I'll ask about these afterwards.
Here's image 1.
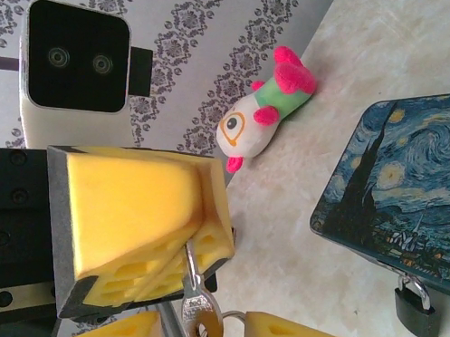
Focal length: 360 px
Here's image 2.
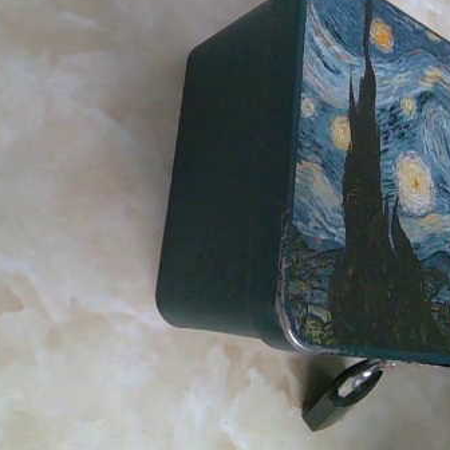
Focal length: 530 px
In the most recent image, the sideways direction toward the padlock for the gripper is right.
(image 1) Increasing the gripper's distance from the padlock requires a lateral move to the left.
